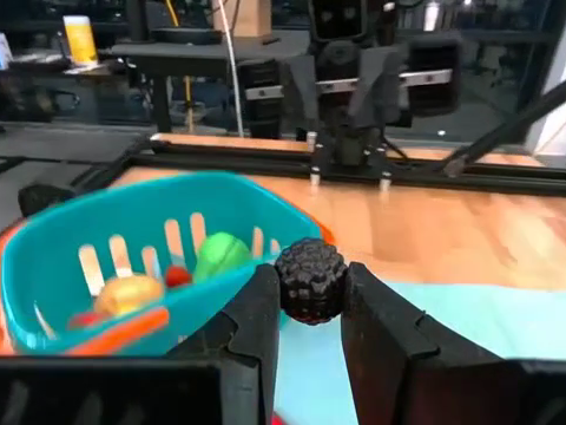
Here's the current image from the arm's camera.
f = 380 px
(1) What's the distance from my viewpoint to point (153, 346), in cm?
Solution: 22.7
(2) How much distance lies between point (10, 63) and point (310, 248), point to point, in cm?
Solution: 210.1
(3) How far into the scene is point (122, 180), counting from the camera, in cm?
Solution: 57.9
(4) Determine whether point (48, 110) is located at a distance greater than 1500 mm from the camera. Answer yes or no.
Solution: yes
